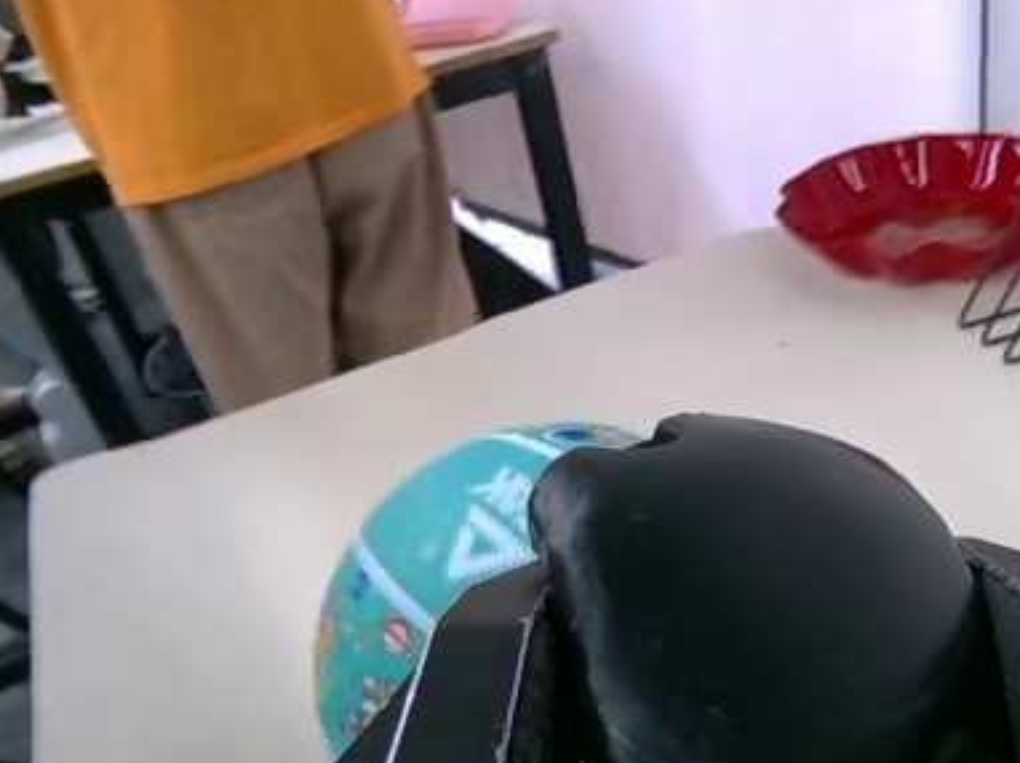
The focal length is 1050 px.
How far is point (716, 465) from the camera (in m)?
0.090
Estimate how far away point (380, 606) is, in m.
0.327
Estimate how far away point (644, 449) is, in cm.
9.1
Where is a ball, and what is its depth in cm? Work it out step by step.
Location: (444, 532)
Opposite edges: (315, 674), (562, 423)
Size in pixels = sqrt((562 - 315)^2 + (674 - 423)^2) = 352 px
Actual size: about 11.9 cm
Depth = focal length * actual size / size in pixels = 1050 * 11.9 / 352 = 35.5 cm
